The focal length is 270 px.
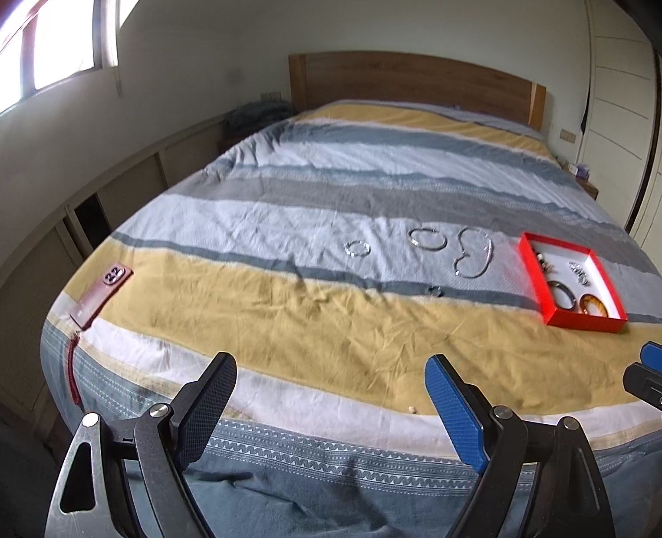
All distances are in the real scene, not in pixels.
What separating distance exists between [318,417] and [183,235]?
1.409ft

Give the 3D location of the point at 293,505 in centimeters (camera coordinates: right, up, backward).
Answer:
(-3.1, -19.6, -15.6)

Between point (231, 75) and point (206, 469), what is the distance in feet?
7.398

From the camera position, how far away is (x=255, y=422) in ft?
0.747

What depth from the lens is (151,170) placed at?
3.834ft

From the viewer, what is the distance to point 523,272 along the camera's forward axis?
1.282ft

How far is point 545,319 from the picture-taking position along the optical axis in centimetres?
30.7

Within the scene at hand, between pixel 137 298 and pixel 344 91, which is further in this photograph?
pixel 344 91

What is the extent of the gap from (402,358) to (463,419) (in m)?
0.223

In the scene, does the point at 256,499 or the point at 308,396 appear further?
the point at 308,396

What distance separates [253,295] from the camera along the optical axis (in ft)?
1.195

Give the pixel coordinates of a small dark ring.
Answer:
(436, 290)

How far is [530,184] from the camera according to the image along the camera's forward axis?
2.382 ft

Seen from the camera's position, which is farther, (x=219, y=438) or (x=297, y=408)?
(x=297, y=408)

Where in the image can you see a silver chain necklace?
(472, 252)

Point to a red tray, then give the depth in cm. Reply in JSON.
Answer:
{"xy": [535, 273], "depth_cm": 36.4}

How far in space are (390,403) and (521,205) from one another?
65.2 cm

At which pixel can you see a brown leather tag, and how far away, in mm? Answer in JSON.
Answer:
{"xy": [101, 298], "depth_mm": 366}

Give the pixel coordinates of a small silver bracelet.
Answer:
(357,247)

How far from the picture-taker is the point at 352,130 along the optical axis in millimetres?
1160

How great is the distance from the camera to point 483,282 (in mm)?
372

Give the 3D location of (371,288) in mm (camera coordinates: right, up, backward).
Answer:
(58, -28, -375)

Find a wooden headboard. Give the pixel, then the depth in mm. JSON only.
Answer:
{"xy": [411, 80], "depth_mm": 1435}
